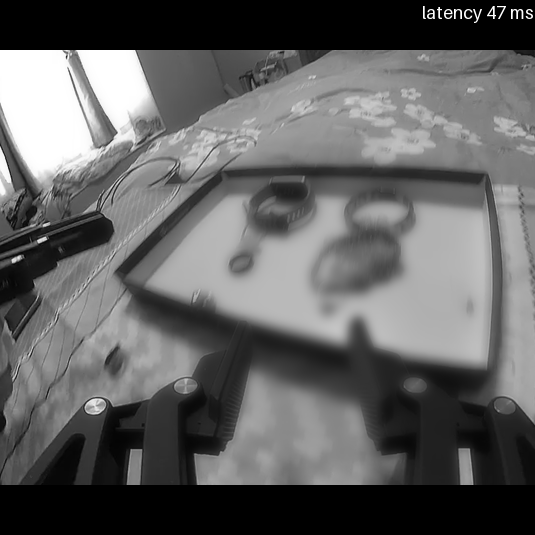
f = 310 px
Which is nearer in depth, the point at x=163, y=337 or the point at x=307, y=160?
the point at x=163, y=337
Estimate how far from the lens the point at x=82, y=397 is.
8.0 inches
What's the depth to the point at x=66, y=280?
13.9 inches
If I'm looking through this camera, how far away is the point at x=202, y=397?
3.0 inches
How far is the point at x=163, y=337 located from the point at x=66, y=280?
9.0 inches
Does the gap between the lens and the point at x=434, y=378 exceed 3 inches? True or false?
true
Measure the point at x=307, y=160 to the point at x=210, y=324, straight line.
15.5 inches
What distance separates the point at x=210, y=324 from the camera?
8.4 inches
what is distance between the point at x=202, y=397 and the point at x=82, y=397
7.8 inches
